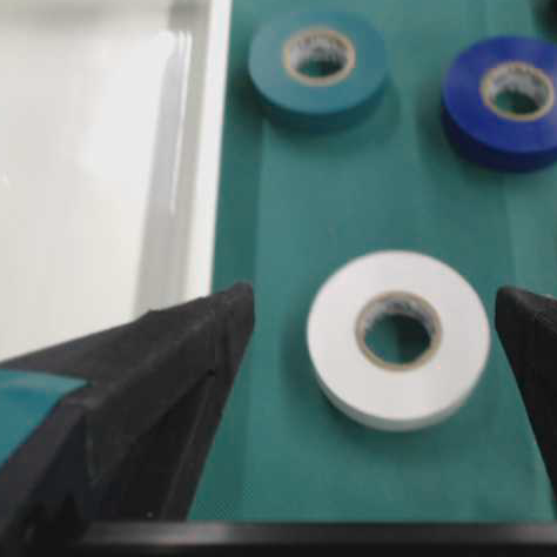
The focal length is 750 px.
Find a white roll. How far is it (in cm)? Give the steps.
Position in the image: (390, 397)
Endpoints: (308, 341), (490, 341)
Span in the image = 490 − 308 = 182 px
Actual span ≈ 7.6 cm
Distance from the camera = focal length × actual span / span in the image = 750 × 7.6 / 182 = 31.3 cm
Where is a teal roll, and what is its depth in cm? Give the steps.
Position in the image: (316, 64)
Endpoints: (249, 69), (387, 69)
Span in the image = 387 − 249 = 138 px
Actual span ≈ 7.0 cm
Distance from the camera = focal length × actual span / span in the image = 750 × 7.0 / 138 = 38.0 cm
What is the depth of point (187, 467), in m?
0.13
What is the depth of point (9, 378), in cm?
10.1
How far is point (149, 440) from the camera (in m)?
0.13
